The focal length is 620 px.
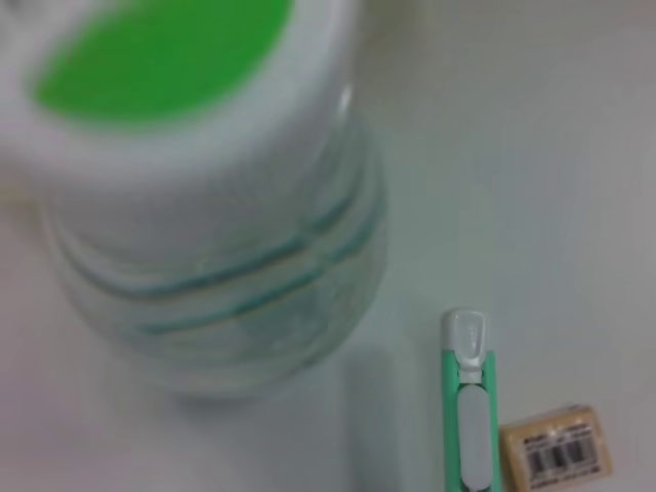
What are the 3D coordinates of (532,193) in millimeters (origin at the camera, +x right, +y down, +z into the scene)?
(69, -18, 203)

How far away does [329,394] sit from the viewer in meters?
0.176

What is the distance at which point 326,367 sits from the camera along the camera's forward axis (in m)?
0.178

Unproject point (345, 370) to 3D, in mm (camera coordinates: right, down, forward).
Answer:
(7, 35, 178)

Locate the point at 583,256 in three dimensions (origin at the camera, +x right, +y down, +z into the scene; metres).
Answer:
(0.082, 0.003, 0.196)

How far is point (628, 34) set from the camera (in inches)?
8.64

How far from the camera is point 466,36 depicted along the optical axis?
0.712 ft

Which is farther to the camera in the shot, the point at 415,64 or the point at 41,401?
the point at 415,64

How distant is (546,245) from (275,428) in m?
0.100

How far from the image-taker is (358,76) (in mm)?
207

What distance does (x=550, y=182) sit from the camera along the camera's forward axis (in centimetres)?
20.6

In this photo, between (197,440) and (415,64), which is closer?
(197,440)

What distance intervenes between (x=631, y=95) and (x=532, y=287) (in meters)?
0.081

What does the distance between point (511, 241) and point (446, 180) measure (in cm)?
2.8

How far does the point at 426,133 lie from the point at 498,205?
3.3cm

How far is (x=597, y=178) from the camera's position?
0.207m

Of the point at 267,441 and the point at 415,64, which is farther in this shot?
the point at 415,64

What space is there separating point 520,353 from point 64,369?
5.09 inches

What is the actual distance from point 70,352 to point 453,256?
11.4cm

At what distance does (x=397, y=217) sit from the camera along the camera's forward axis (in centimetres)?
19.4

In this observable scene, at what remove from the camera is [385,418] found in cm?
17.5
